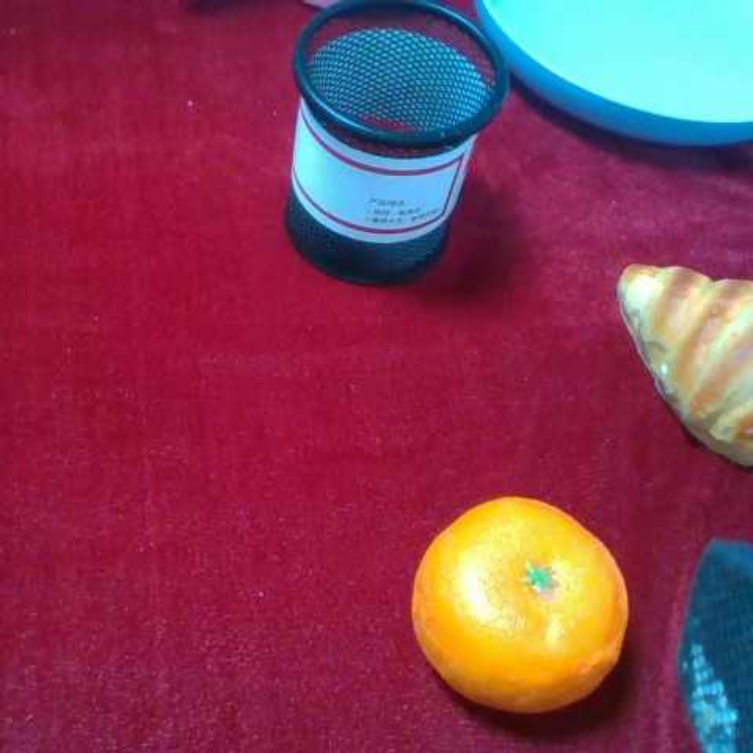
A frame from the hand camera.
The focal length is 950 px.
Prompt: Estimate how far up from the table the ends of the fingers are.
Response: about 23.4 centimetres

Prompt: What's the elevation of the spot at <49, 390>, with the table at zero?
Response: about 0.0 centimetres

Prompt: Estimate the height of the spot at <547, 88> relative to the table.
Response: about 1.7 centimetres

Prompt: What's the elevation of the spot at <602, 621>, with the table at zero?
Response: about 5.2 centimetres

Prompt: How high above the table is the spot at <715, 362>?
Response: about 3.5 centimetres

